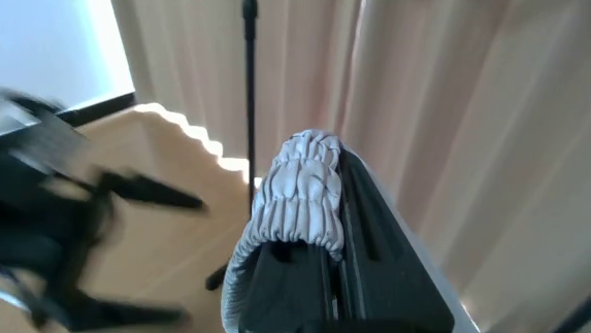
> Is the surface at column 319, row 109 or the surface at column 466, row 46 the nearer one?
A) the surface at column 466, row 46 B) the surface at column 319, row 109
A
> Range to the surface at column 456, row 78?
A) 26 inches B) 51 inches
A
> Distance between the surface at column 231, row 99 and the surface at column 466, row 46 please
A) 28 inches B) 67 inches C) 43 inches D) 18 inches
A
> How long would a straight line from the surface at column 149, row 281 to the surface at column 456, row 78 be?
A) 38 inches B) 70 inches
A
